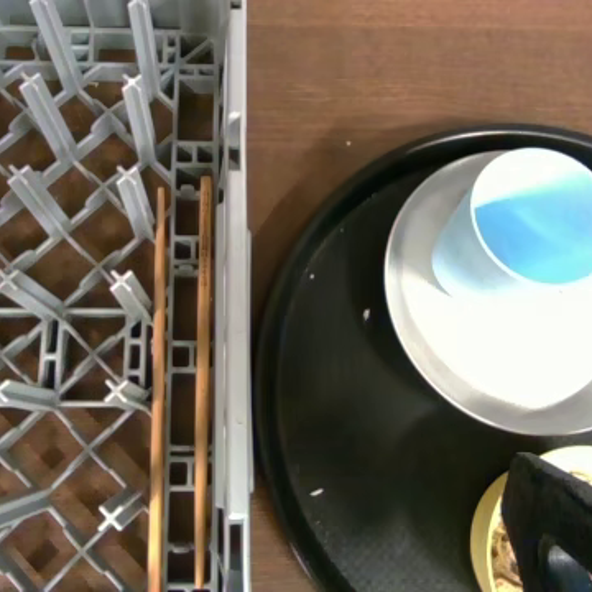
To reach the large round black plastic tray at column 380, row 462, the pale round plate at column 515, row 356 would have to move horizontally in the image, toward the left.
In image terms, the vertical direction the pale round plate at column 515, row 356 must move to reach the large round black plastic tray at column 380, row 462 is down.
